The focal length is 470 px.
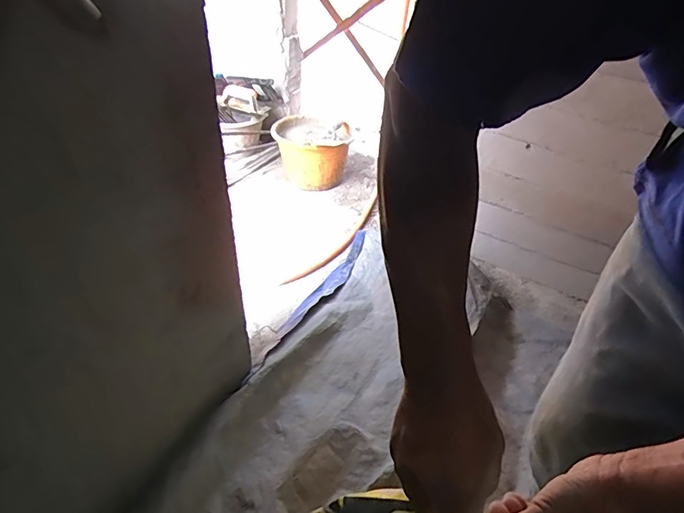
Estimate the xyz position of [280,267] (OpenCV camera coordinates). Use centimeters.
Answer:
(-17.1, 3.1, 135.7)

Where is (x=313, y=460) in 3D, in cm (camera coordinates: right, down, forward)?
(-5.2, 38.3, 89.0)

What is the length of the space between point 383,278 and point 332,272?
0.148m

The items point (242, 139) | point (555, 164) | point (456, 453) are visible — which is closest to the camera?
point (456, 453)

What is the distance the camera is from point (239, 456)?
0.891 meters

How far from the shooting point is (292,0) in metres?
1.680

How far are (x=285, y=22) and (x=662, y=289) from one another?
165.6 centimetres

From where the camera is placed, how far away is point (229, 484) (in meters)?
0.854

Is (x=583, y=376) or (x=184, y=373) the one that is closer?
(x=583, y=376)

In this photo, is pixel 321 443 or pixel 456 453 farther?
pixel 321 443

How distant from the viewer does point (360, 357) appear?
3.634 feet

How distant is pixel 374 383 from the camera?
1058 millimetres

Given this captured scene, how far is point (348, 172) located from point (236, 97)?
486 millimetres

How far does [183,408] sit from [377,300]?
0.560 m

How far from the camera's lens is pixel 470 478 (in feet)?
1.142

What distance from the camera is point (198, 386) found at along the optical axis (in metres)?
0.869

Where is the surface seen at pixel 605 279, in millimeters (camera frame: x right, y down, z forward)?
(287, 25, 489)

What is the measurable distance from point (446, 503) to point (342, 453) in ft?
2.023

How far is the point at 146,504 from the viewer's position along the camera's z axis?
0.777 meters

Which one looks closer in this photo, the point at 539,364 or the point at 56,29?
the point at 56,29

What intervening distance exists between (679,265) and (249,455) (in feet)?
2.560

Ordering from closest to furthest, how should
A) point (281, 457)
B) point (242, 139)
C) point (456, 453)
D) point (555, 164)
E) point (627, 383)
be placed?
point (456, 453)
point (627, 383)
point (281, 457)
point (555, 164)
point (242, 139)

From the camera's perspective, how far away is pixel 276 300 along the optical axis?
1.269m
